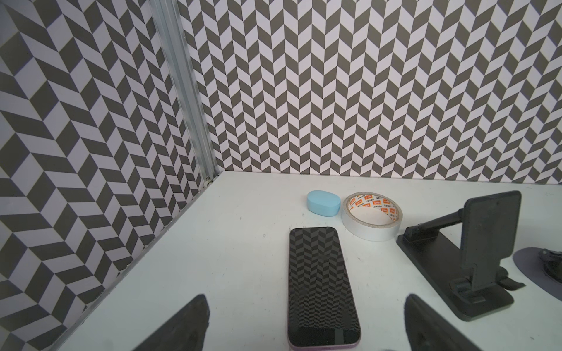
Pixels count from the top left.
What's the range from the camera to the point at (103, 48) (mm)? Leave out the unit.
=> 266
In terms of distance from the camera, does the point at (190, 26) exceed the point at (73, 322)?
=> Yes.
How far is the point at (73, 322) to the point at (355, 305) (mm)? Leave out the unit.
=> 349
